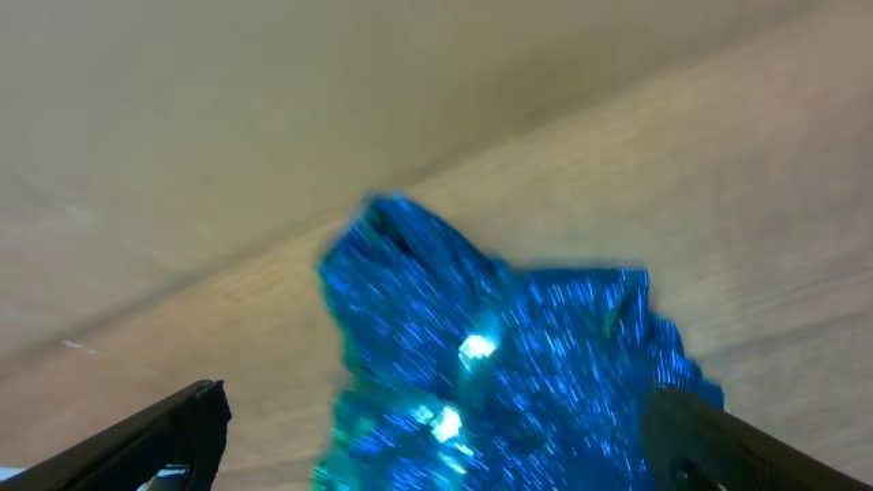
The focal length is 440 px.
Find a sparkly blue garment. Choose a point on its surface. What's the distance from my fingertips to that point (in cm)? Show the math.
Where the fingertips would meet: pixel (431, 406), depth ≈ 9.5 cm
Sparkly blue garment: pixel (508, 360), depth ≈ 17.9 cm
Forward = object depth - fingertip depth = 17.9 - 9.5 = 8.4 cm
Right of the fingertips ≈ 3.1 cm
Down from the fingertips ≈ 1.2 cm
Straight-line distance = √(forward² + right² + down²) = √(8.4² + 3.1² + 1.2²) = 9.0 cm
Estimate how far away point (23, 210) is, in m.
0.28
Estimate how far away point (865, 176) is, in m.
0.21
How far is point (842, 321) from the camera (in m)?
0.19
